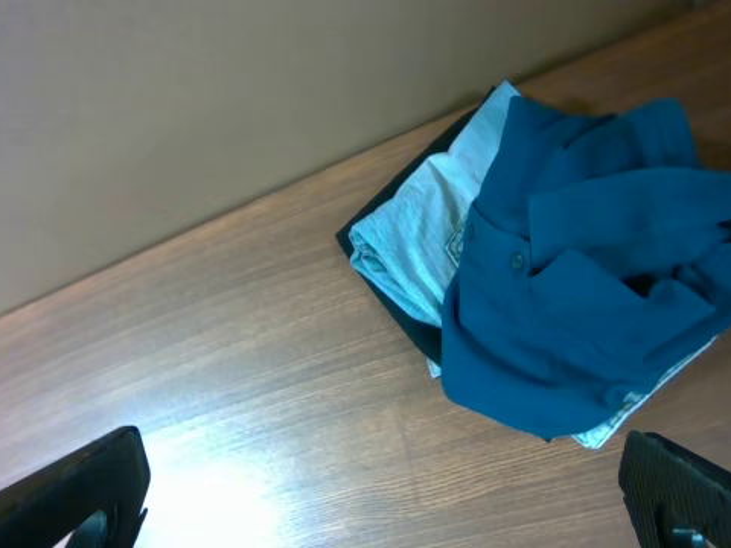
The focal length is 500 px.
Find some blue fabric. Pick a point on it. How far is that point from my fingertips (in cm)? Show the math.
Where the fingertips would meet: pixel (393, 454), depth ≈ 9.5 cm
Blue fabric: pixel (628, 245), depth ≈ 32.3 cm
Ahead = object depth - fingertip depth = 32.3 - 9.5 = 22.8 cm
Right of the fingertips ≈ 15.4 cm
Down from the fingertips ≈ -5.2 cm
Distance = √(ahead² + right² + down²) = √(22.8² + 15.4² + (-5.2)²) = 28.0 cm
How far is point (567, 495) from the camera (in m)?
0.412
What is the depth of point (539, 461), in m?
0.426
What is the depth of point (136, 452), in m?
0.091
